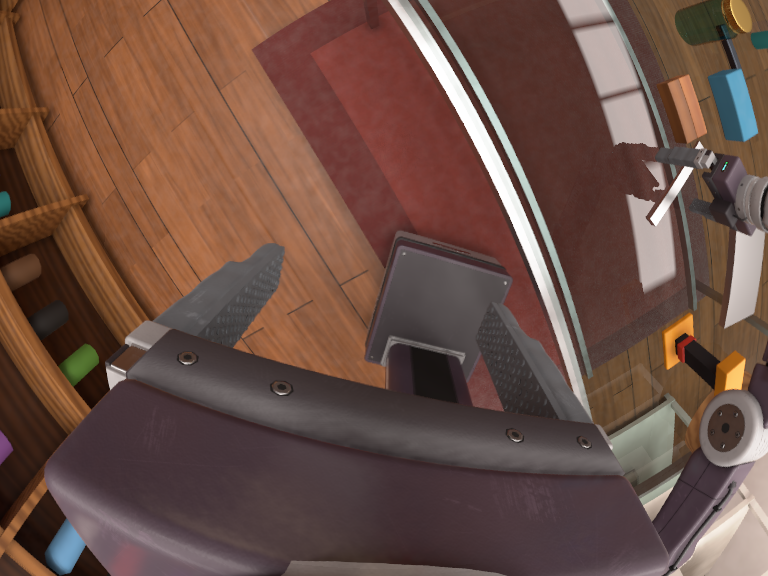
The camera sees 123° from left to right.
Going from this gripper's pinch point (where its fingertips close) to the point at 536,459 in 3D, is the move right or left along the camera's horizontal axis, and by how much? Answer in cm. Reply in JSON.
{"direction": "right", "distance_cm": 3.2}

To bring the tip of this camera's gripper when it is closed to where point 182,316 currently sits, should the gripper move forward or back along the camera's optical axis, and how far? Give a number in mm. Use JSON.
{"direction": "back", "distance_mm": 92}

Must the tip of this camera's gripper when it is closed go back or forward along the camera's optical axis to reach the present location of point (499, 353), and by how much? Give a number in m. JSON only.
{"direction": "back", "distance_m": 0.029}

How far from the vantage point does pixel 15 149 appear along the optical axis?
1005mm

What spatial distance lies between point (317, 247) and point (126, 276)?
0.970 meters

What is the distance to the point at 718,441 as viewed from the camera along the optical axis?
0.810ft

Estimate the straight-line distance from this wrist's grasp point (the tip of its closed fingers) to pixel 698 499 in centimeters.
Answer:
44.6

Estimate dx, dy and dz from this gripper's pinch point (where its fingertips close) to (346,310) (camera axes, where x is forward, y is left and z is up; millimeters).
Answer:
(1233, 150, -86)

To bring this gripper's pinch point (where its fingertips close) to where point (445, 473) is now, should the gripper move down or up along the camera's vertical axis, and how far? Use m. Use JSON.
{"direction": "down", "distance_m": 0.028}

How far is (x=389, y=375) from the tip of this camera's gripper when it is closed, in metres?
0.883

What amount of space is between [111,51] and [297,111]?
0.990 meters

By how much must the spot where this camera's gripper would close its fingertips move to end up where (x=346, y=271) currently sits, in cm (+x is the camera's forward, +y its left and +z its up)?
(117.2, 14.3, 6.6)

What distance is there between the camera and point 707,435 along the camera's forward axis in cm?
26.7

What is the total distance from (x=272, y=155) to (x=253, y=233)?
12.16 inches

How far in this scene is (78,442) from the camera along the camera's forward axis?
3.6cm

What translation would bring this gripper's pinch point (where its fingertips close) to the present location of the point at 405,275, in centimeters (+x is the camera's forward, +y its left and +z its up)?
(91.7, -6.6, 4.2)

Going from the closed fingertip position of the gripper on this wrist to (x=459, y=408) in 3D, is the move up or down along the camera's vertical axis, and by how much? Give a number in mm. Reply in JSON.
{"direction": "down", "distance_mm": 23}

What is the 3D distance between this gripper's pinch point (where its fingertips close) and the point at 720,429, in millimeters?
411

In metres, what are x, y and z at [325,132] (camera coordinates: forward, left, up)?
(1.148, 0.203, 0.539)

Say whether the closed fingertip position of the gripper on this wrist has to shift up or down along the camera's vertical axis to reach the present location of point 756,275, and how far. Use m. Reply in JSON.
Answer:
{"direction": "up", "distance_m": 0.030}
